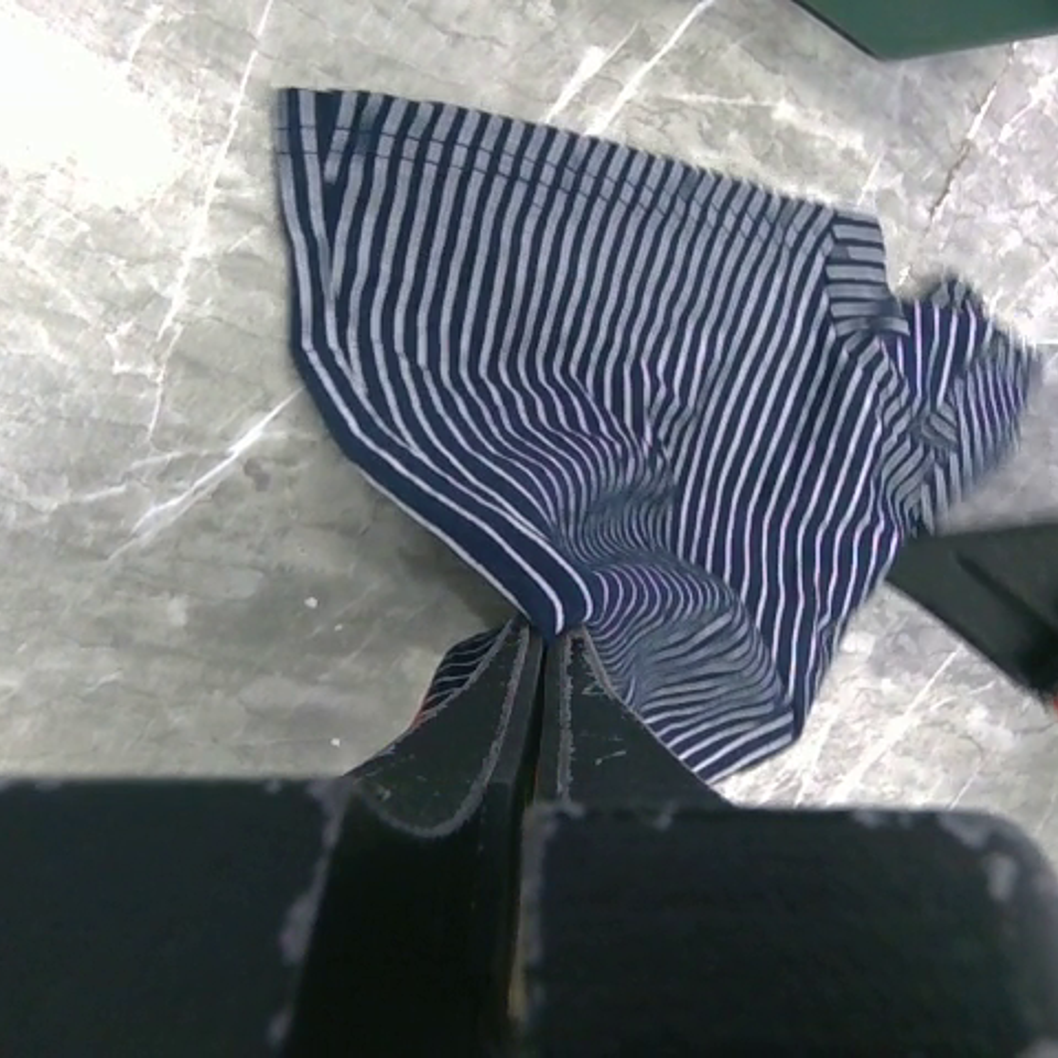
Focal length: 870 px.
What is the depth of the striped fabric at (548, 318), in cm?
27.7
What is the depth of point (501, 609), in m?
0.272
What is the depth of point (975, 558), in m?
0.309
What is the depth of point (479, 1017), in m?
0.070
